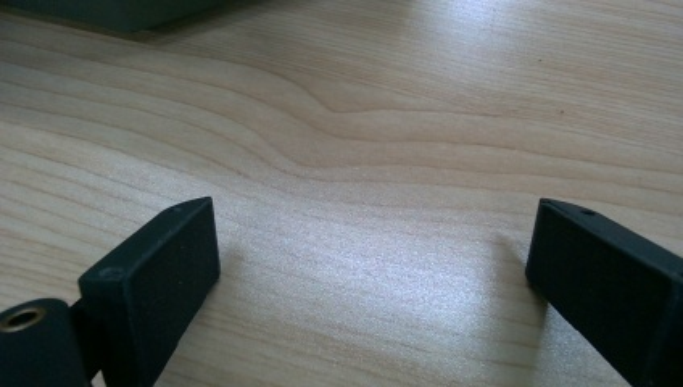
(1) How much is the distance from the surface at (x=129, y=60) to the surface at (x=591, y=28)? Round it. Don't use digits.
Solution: Twenty-two centimetres.
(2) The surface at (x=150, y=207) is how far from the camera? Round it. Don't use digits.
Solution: Thirteen centimetres.
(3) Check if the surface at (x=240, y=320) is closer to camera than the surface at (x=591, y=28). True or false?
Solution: True.
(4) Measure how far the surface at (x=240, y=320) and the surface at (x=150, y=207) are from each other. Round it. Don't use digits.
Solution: Five centimetres.
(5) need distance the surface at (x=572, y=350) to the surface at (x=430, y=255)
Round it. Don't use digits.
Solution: Five centimetres.
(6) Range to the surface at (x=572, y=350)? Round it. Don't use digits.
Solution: Ten centimetres.
